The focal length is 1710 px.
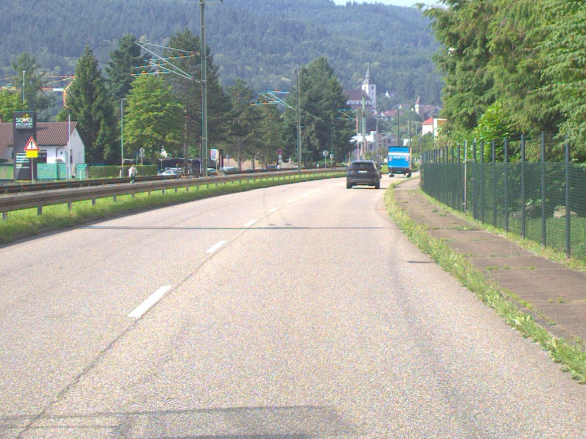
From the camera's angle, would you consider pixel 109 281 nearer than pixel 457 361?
No

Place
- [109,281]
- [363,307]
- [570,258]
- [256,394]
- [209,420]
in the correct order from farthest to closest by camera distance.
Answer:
[570,258] → [109,281] → [363,307] → [256,394] → [209,420]

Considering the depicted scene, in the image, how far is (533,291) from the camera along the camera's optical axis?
1890 centimetres

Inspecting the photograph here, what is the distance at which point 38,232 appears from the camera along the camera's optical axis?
1273 inches

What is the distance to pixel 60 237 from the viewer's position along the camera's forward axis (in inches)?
1235

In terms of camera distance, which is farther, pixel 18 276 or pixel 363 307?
pixel 18 276

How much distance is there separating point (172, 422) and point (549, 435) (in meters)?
2.19

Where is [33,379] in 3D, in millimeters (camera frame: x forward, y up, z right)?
(11799, -1096, -1794)

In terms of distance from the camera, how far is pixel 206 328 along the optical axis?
602 inches

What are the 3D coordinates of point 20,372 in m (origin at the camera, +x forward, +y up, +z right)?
(12.10, -1.08, -1.93)

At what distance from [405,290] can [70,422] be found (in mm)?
10241

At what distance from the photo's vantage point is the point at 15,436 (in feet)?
31.0

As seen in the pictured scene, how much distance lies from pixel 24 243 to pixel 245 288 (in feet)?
33.1

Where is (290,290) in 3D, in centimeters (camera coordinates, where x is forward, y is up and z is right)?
(1964, -81, -3)

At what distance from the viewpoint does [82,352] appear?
13.4m

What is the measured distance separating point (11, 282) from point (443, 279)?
547 cm

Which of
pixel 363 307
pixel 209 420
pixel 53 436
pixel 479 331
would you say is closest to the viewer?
pixel 53 436

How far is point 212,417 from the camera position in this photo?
33.0 ft

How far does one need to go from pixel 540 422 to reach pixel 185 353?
4112 millimetres

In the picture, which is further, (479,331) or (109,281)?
(109,281)

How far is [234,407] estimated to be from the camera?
34.5 feet

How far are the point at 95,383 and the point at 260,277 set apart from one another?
34.7ft

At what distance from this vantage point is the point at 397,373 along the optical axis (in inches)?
485
